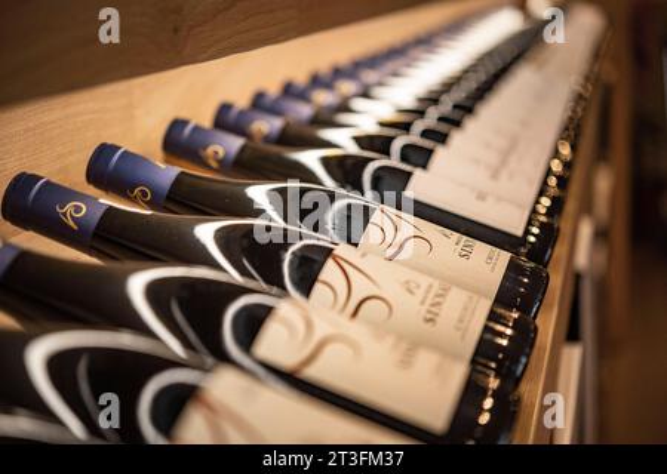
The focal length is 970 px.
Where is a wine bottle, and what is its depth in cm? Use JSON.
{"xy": [326, 219], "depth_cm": 58.8}
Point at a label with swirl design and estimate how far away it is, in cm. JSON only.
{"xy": [267, 416], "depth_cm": 42.7}
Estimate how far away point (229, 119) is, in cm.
72.3
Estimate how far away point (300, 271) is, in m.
0.528
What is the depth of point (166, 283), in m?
0.514
